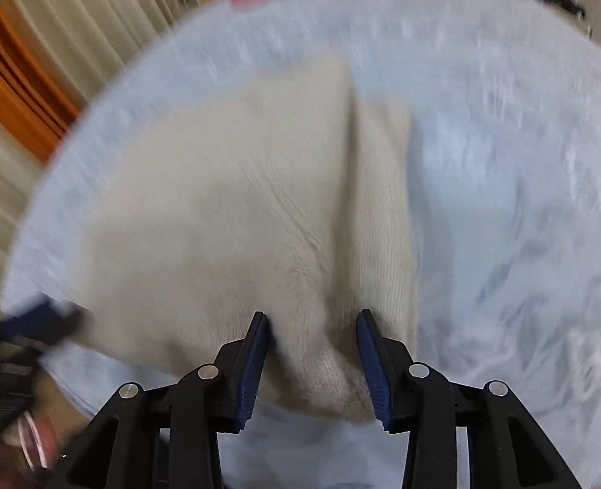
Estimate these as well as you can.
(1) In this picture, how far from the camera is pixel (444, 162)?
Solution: It's roughly 0.20 m from the lens.
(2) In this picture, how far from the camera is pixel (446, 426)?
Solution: It's roughly 0.05 m from the lens.
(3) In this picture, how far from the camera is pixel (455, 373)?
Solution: It's roughly 0.13 m from the lens.
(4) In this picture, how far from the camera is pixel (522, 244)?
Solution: It's roughly 0.16 m from the lens.
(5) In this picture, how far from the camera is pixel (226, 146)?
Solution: It's roughly 0.22 m from the lens.
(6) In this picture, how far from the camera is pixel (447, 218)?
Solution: It's roughly 0.17 m from the lens.
